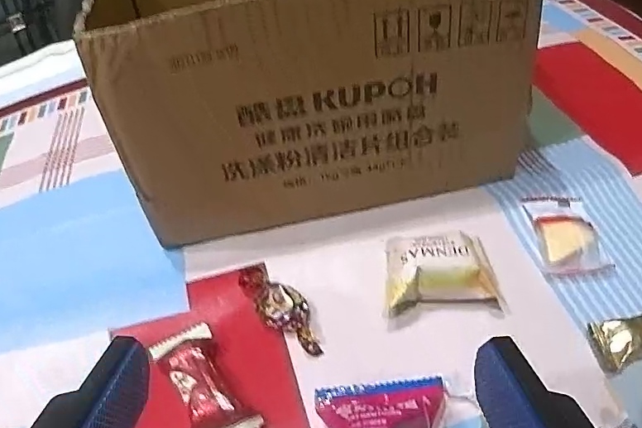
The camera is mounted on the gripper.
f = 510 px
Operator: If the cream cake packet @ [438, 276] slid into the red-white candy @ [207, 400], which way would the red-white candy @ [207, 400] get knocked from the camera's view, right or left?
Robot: left
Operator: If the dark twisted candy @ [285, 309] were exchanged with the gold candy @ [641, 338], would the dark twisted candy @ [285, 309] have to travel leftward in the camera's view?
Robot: no
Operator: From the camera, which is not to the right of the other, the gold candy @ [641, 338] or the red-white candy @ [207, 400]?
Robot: the red-white candy
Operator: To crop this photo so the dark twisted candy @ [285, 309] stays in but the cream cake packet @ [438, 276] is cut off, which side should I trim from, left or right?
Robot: right
